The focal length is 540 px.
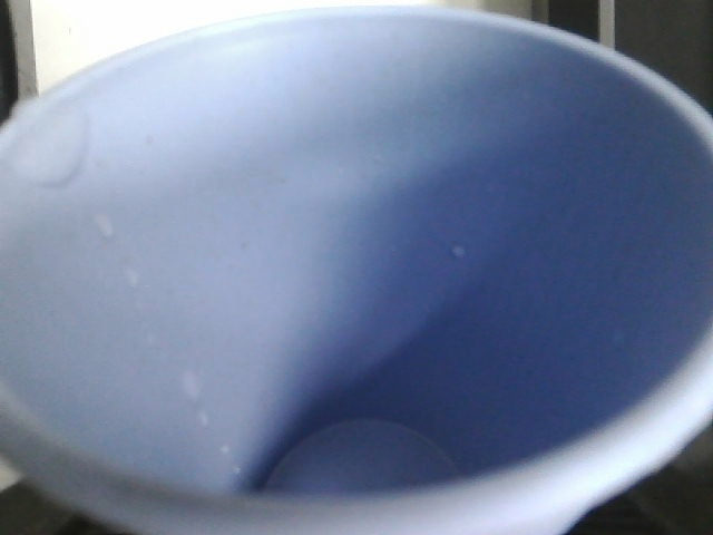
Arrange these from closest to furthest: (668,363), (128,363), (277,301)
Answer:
1. (668,363)
2. (128,363)
3. (277,301)

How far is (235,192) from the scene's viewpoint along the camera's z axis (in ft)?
0.339

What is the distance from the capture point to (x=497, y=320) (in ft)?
0.371

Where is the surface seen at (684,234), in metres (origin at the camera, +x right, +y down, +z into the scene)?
(0.041, -0.003, 0.071)

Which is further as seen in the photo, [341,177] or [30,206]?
[341,177]

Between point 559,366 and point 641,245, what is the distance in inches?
1.13

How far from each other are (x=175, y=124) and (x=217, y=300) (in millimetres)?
35

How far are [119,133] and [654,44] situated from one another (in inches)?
10.71

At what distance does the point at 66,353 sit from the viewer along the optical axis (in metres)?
0.077

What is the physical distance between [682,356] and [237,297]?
0.080 m

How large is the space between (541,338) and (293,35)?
7.0 cm

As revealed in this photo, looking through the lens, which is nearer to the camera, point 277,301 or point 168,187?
point 168,187

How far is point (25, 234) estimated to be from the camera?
0.245 feet

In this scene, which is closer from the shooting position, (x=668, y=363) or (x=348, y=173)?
(x=668, y=363)

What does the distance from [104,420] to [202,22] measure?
31.3 cm

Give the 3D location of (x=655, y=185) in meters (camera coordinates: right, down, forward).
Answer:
(0.041, -0.010, 0.076)

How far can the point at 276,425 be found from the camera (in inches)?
5.27

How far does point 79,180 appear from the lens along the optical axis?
0.273 ft

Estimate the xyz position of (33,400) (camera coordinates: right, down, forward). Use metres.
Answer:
(-0.040, 0.018, 0.067)

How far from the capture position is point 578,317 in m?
0.092

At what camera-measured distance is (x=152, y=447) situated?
0.092 metres

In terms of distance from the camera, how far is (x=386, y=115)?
0.101 metres

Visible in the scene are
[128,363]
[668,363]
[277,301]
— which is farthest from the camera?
[277,301]
